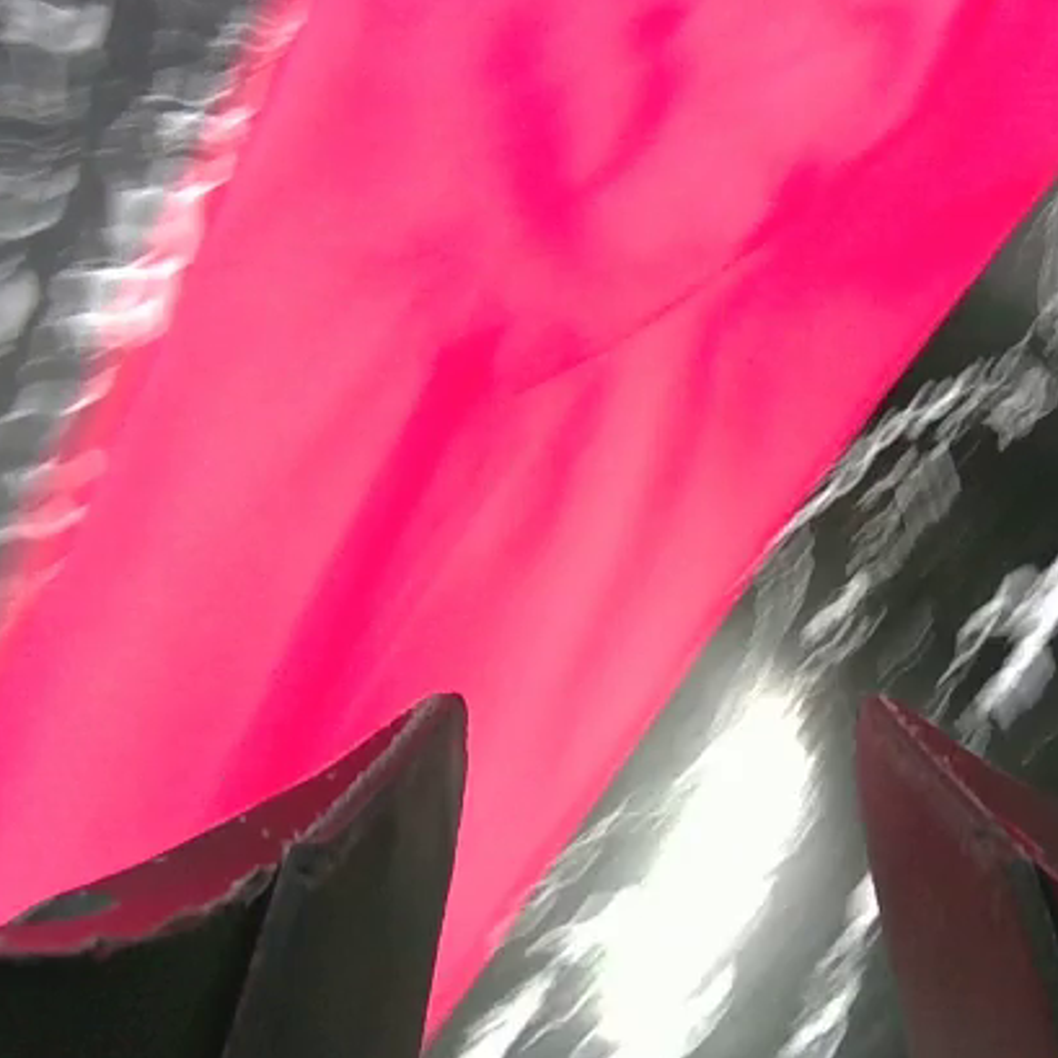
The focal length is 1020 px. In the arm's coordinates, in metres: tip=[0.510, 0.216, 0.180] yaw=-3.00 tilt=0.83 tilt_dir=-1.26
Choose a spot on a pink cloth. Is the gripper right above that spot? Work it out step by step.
Pink cloth: at (583, 236)
Where the gripper would land: (759, 618)
Gap right in the picture ≈ -0.051 m
Gap up in the picture ≈ 0.115 m
Picture right, in the arm's axes = (cos(yaw), sin(yaw)) = (cos(-3.00), sin(-3.00)) = (-0.990, -0.141)
Picture up, in the arm's axes = (-sin(yaw), cos(yaw)) = (0.141, -0.990)
Move = gap right × picture right + gap up × picture up = -0.051 × (-0.990, -0.141) + 0.115 × (0.141, -0.990) = (0.067, -0.107) m
Goal = tip + move = (0.510, 0.216) + (0.067, -0.107) = (0.577, 0.109) m
Length of the move = √(0.067² + (-0.107)²) = 0.126 m
Lined up (within 0.02 m)? 0.126 ≥ 0.02, so no
